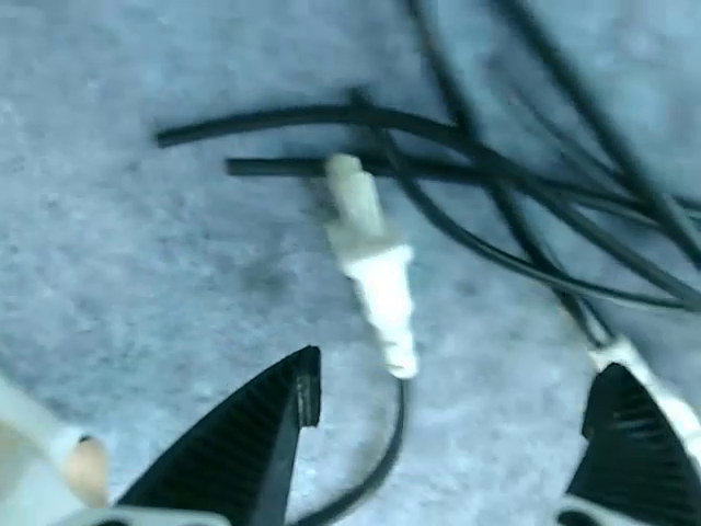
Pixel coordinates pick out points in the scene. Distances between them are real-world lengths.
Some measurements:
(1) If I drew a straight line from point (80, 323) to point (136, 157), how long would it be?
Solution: 4.6 centimetres
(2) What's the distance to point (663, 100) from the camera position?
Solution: 10.7 centimetres
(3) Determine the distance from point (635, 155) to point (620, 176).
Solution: 0.6 centimetres
